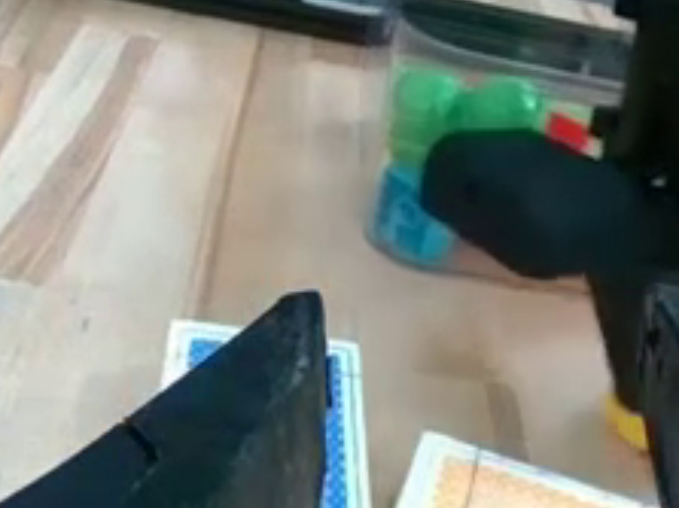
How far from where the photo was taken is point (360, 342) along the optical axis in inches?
15.18

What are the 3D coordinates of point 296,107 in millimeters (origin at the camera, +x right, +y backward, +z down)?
(-22, -530, -79)

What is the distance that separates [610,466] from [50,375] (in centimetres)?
19.7

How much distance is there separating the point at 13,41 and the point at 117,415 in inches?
10.96

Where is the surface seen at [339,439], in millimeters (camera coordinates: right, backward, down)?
(1, -316, 57)

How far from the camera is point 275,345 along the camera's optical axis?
91mm

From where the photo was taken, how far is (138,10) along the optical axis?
0.593 meters

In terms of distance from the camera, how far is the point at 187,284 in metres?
0.393

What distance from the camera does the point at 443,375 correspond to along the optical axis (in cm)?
37.8

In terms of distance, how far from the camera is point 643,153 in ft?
0.996

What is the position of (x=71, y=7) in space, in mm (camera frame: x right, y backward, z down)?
(-155, -578, -145)

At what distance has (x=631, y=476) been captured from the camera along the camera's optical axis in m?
0.354

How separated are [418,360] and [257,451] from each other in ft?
1.023

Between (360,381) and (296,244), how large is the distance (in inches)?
3.33

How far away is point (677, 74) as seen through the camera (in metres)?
0.287

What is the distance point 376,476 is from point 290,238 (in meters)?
0.131

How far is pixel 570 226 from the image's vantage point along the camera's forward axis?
26.5cm

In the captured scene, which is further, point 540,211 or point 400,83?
point 400,83
